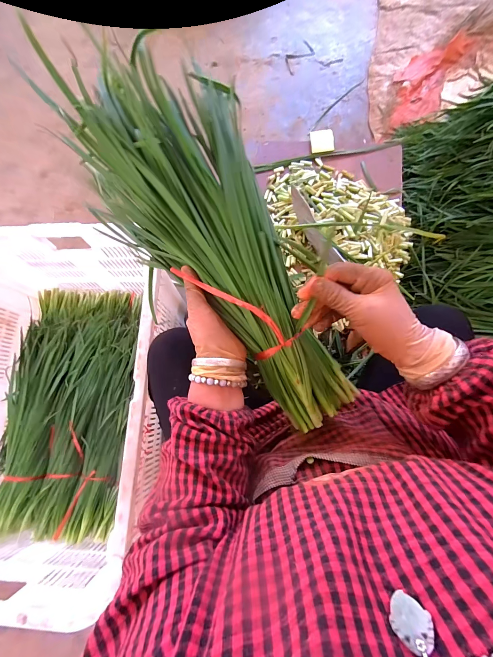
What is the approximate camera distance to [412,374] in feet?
0.927

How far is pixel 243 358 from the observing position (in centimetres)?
34.6

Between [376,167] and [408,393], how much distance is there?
56.0cm

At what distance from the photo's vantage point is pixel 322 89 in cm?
113.5

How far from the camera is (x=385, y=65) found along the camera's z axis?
1162 millimetres

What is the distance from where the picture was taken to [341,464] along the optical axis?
30.2 centimetres

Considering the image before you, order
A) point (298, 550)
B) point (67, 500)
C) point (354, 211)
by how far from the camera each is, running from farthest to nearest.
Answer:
point (67, 500) → point (354, 211) → point (298, 550)

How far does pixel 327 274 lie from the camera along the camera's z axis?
0.963 feet

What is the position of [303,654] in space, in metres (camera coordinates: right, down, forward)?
(0.027, 0.154, 0.132)

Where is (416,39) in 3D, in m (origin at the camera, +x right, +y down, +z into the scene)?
(0.726, -1.239, 1.193)

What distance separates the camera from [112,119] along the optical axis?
29.7 cm

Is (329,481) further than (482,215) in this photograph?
No

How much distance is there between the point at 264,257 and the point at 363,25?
166.7 centimetres

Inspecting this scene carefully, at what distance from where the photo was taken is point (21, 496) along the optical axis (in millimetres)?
602

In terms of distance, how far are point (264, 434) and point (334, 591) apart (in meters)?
0.277

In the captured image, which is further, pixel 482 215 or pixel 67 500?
pixel 482 215

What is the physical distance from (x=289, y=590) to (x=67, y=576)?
0.529 meters

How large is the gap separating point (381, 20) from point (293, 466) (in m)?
1.868

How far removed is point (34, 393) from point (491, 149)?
127.0 centimetres

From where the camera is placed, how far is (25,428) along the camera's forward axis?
25.40 inches

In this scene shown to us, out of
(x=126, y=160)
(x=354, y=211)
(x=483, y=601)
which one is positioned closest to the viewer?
(x=483, y=601)

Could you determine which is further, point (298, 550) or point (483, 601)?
point (298, 550)

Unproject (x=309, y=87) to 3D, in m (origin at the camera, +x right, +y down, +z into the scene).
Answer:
(0.255, -0.979, 1.132)
